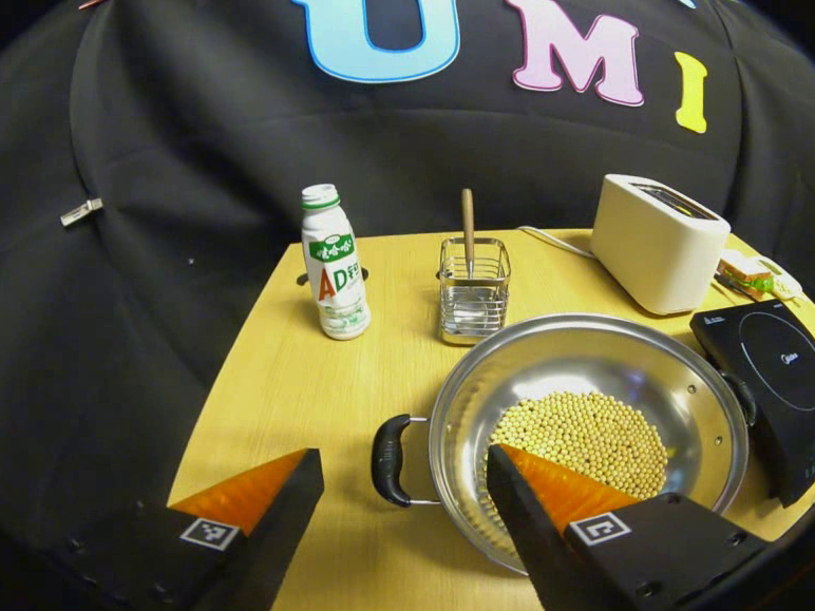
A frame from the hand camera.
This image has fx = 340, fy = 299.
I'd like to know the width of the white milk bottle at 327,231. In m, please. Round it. 0.05 m
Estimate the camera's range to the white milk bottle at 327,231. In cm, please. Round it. 32 cm
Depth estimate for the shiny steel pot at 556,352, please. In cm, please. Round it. 30 cm
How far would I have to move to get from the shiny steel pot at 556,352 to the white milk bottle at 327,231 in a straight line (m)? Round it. 0.26 m
